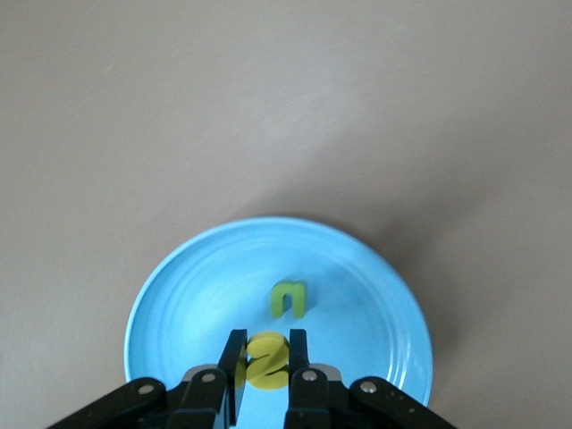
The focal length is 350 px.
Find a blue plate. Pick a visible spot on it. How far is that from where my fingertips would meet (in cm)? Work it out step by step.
Where the fingertips would meet: at (267, 349), depth: about 16.4 cm
Blue plate: at (364, 325), depth: about 23.0 cm
Ahead = object depth - fingertip depth = 23.0 - 16.4 = 6.6 cm
Right of the fingertips: about 6.1 cm
Down from the fingertips: about 0.9 cm
Straight-line distance = sqrt(ahead^2 + right^2 + down^2) = sqrt(6.6^2 + 6.1^2 + 0.9^2) = 9.0 cm
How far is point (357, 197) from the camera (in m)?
0.225
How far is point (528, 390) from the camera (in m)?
0.236
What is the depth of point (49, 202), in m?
0.240
